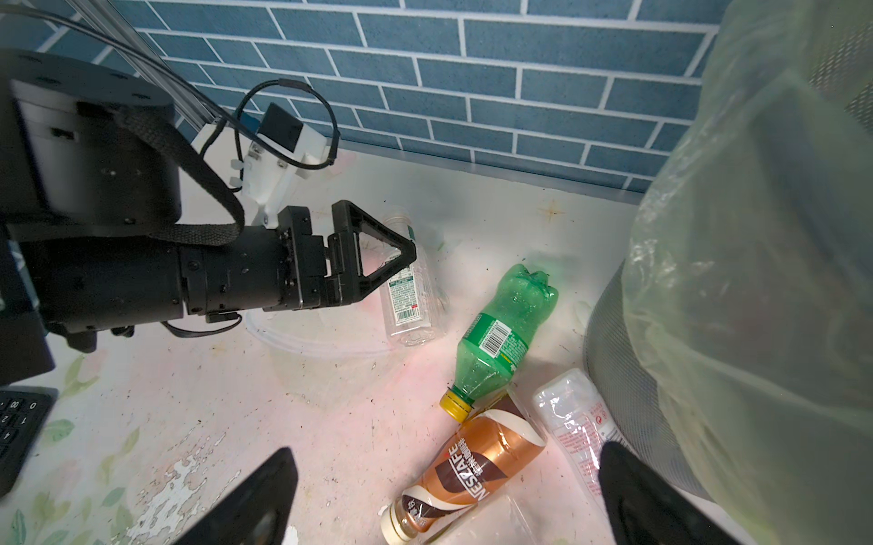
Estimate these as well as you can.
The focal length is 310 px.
[request] Which is safer from a crop that removes the bottom part of the photo, the brown bottle at <495, 443> or the green bottle at <492, 347>?
[reply] the green bottle
[request] Were the photo printed and hung upside down on a wall, which of the green bottle at <492, 347> or the brown bottle at <495, 443> would be seen nearer the floor?
[reply] the green bottle
